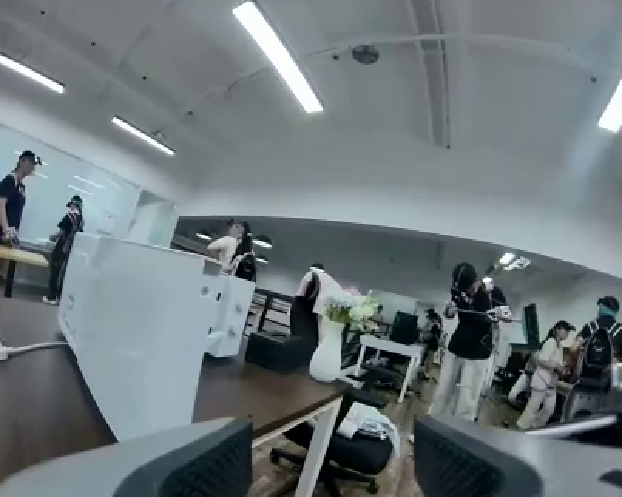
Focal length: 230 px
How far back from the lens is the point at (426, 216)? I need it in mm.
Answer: 2650
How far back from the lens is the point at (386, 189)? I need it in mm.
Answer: 3025
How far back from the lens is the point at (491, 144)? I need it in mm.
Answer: 2464
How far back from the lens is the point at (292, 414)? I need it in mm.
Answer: 417
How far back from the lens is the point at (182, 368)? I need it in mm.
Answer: 169
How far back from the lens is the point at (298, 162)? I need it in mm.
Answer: 3952
